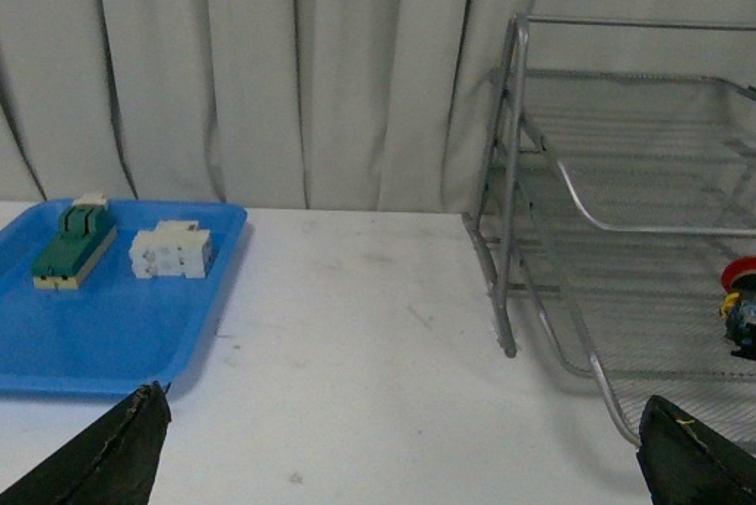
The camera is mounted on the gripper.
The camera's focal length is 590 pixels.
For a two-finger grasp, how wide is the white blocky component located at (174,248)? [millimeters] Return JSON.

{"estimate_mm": 80}

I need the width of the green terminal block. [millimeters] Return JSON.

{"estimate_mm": 53}

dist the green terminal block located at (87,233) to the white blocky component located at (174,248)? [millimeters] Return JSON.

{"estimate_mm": 112}

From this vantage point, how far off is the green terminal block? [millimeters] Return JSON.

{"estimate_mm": 621}

